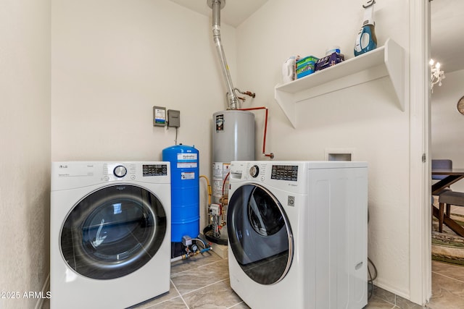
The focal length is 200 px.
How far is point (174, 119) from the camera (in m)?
2.051
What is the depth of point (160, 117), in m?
1.997
